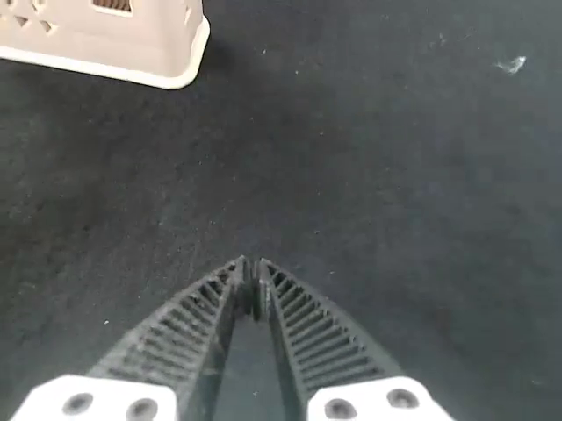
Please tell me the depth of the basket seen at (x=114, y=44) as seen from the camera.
9.6 inches.
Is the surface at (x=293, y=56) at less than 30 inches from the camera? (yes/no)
Yes.
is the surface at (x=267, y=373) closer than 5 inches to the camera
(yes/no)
No.
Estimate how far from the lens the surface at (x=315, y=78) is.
10.6 inches.
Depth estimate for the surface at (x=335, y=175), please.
9.7 inches.
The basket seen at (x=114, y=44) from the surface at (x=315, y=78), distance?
5.0 inches.
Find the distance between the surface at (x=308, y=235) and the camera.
9.1 inches.
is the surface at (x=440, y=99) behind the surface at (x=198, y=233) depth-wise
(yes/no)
Yes.
